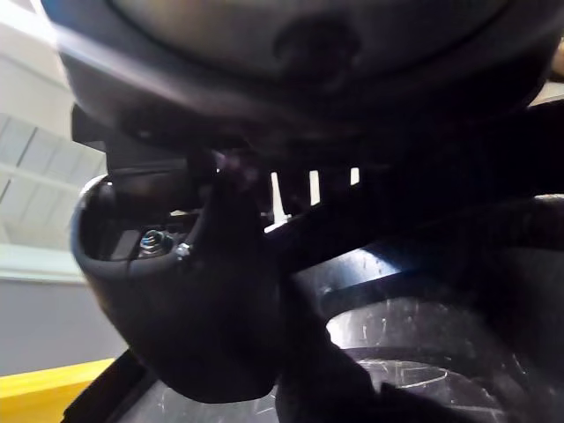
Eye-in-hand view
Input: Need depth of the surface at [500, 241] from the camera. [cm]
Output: 8.5 centimeters from the camera.
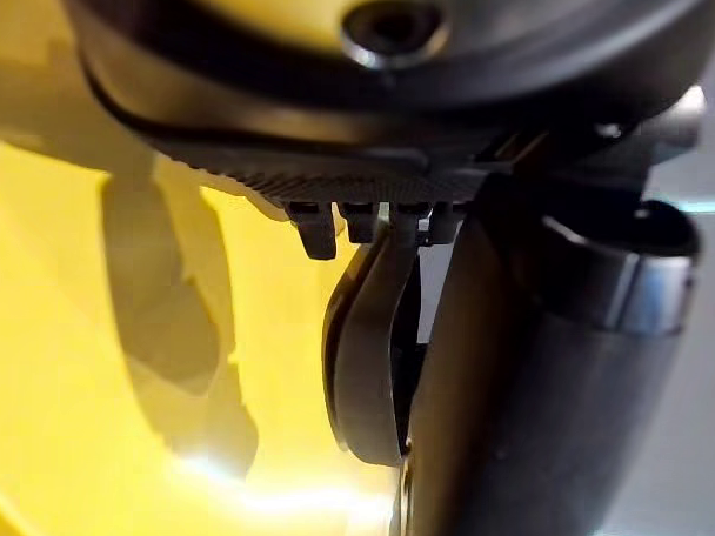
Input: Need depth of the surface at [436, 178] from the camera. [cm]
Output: 6.5 centimeters from the camera.
